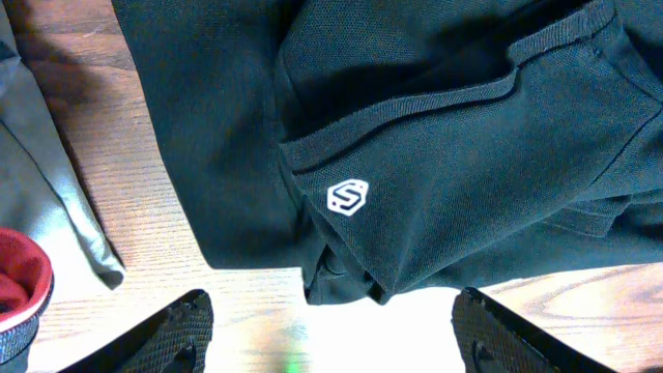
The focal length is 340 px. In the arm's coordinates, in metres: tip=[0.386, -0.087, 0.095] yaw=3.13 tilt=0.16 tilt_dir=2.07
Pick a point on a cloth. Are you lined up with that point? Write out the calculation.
Cloth: at (410, 145)
Going straight down, the gripper lands at: (321, 184)
Gap right in the picture: about 0.039 m
Gap up in the picture: about 0.015 m
Picture right, in the arm's axes = (cos(yaw), sin(yaw)) = (cos(3.13), sin(3.13)) = (-1.000, 0.012)
Picture up, in the arm's axes = (-sin(yaw), cos(yaw)) = (-0.012, -1.000)
Move = gap right * picture right + gap up * picture up = 0.039 * (-1.000, 0.012) + 0.015 * (-0.012, -1.000) = (-0.039, -0.015) m
Target = tip + move = (0.386, -0.087) + (-0.039, -0.015) = (0.347, -0.102) m
Length of the move = sqrt((-0.039)^2 + (-0.015)^2) = 0.042 m
Lined up (within 0.02 m)? 0.042 >= 0.02, so no
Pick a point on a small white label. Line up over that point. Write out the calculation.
Small white label: at (346, 195)
Going straight down, the gripper lands at: (321, 184)
Gap right in the picture: about 0.011 m
Gap up in the picture: about -0.006 m
Picture right, in the arm's axes = (cos(yaw), sin(yaw)) = (cos(3.13), sin(3.13)) = (-1.000, 0.012)
Picture up, in the arm's axes = (-sin(yaw), cos(yaw)) = (-0.012, -1.000)
Move = gap right * picture right + gap up * picture up = 0.011 * (-1.000, 0.012) + (-0.006) * (-0.012, -1.000) = (-0.011, 0.006) m
Target = tip + move = (0.386, -0.087) + (-0.011, 0.006) = (0.375, -0.081) m
Length of the move = sqrt((-0.011)^2 + 0.006^2) = 0.013 m
Already lined up (within 0.02 m)? 0.013 < 0.02, so yes
